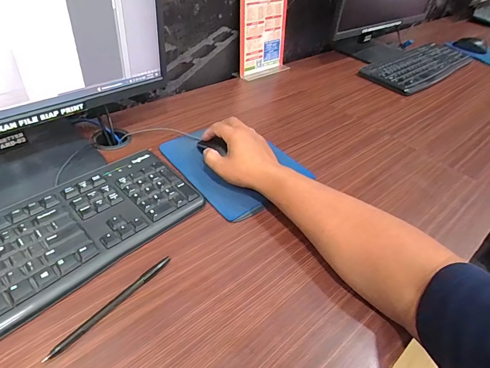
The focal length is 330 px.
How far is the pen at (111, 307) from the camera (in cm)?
35.2
